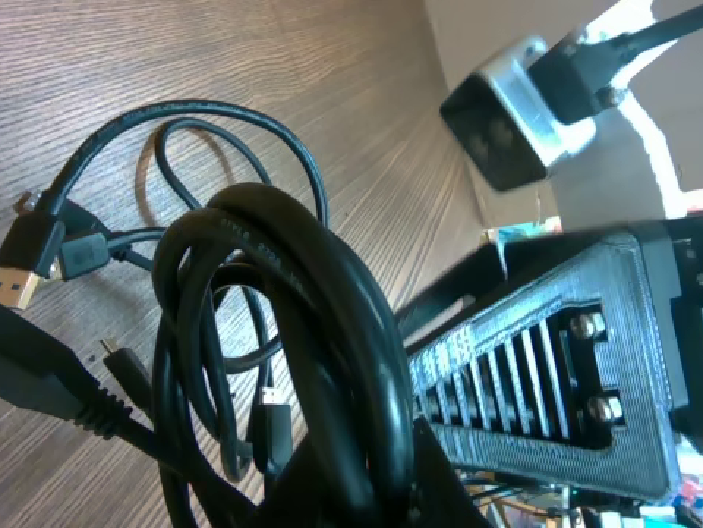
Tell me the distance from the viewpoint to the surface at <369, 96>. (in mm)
Around 529 millimetres.
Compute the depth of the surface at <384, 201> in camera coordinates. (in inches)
I'd estimate 20.8 inches.
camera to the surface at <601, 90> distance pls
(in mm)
Estimated at 138 millimetres.
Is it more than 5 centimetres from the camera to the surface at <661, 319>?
yes
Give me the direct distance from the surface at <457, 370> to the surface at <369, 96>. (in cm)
~46.3 centimetres
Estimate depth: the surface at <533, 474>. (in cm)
That's 11.6 centimetres.
